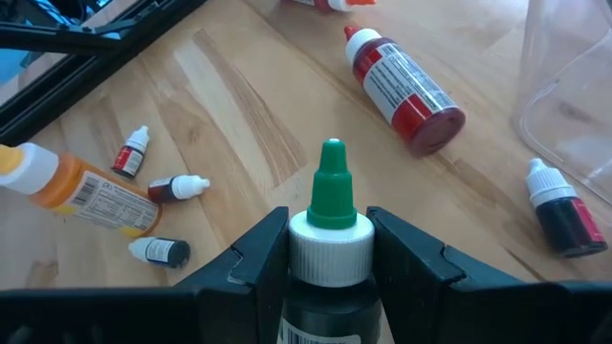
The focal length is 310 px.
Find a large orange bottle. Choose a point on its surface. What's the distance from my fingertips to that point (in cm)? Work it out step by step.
Where the fingertips would meet: at (335, 224), depth ~ 10.9 cm
Large orange bottle: at (67, 185), depth ~ 18.1 cm
Forward = object depth - fingertip depth = 18.1 - 10.9 = 7.2 cm
Right of the fingertips ~ -15.1 cm
Down from the fingertips ~ -1.0 cm
Distance = sqrt(forward**2 + right**2 + down**2) = sqrt(7.2**2 + (-15.1)**2 + (-1.0)**2) = 16.8 cm
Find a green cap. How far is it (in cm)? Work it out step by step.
Position in the image: (332, 213)
Edges: (331, 139), (331, 228)
Span in the image = 228 - 139 = 89 px
True span ~ 2.6 cm
Distance = focal length * true span / span in the image = 310 * 2.6 / 89 = 9.1 cm
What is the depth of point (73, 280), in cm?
24.5
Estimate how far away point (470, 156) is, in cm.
18.0
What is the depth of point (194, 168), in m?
0.25
